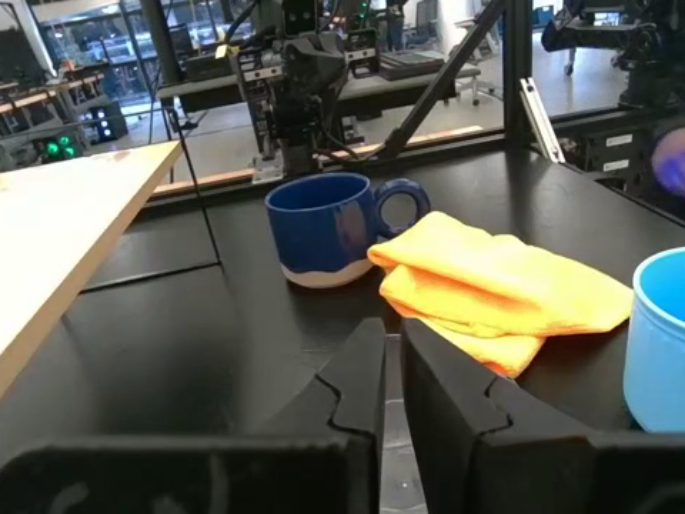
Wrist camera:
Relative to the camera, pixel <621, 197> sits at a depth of 51.3 cm.
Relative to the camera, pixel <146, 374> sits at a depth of 38.1 cm.
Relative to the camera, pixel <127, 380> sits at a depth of 37.8 cm.
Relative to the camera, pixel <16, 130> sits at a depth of 453.7 cm.
